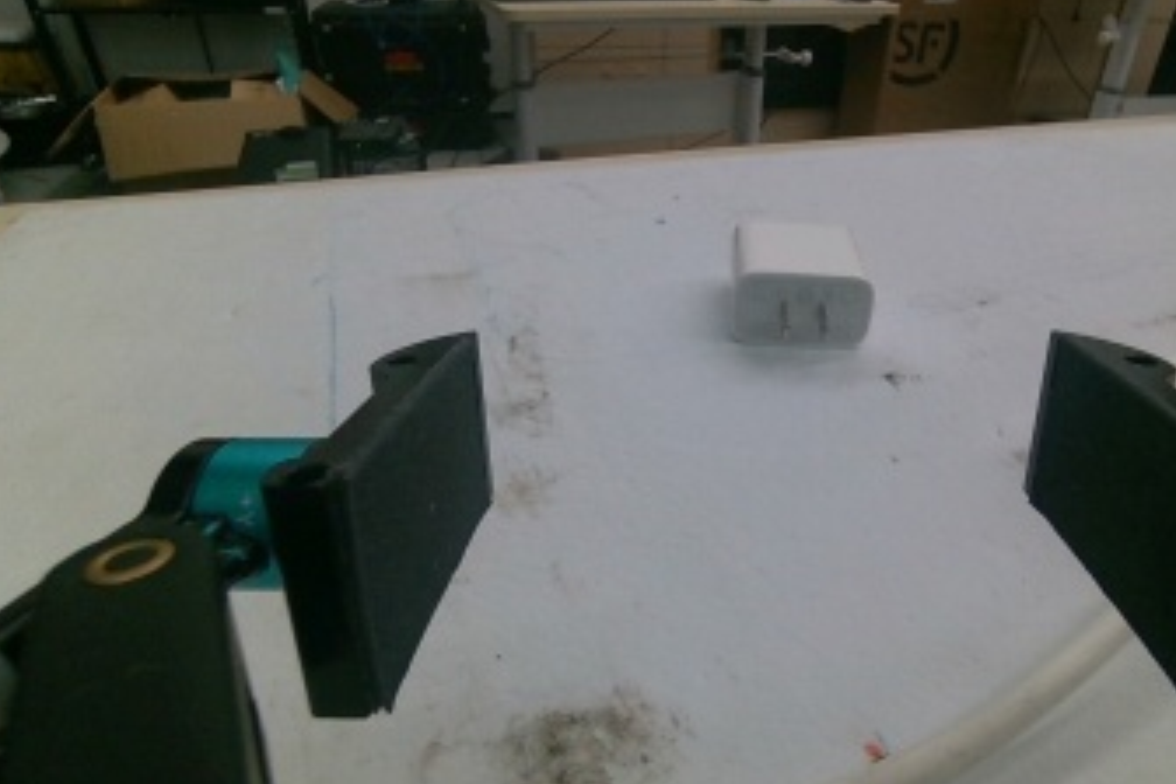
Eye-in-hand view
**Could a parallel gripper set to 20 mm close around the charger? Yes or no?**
no

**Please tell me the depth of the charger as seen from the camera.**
249 mm

